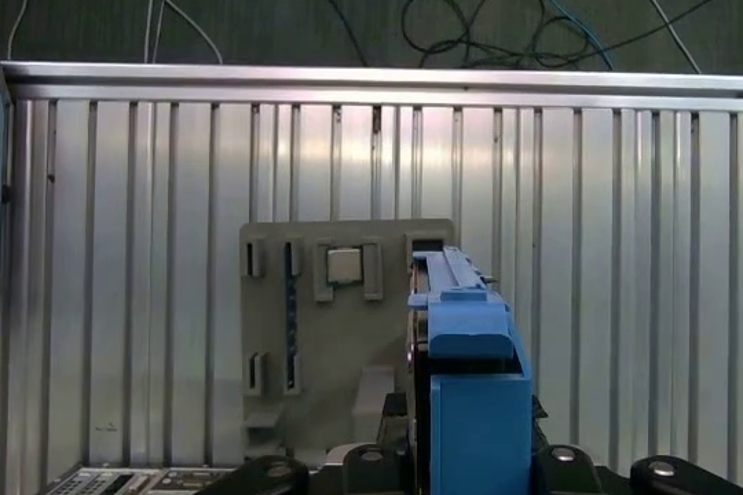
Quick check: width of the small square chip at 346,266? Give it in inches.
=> 1.3 inches
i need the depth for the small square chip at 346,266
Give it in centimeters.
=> 52.0 centimeters
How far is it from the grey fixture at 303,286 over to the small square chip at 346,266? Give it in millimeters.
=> 46 millimeters
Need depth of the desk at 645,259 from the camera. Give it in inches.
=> 21.4 inches
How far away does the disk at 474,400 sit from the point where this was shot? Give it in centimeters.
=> 11.2 centimeters
